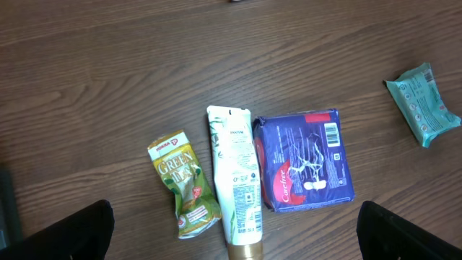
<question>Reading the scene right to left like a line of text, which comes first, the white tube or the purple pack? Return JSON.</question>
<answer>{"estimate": "the purple pack"}</answer>
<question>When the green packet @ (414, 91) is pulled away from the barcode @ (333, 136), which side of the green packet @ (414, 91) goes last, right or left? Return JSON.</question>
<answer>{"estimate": "left"}</answer>
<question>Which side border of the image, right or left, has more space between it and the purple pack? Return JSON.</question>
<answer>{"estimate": "left"}</answer>
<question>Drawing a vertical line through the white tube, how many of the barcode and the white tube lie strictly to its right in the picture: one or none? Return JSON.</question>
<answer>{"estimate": "one"}</answer>
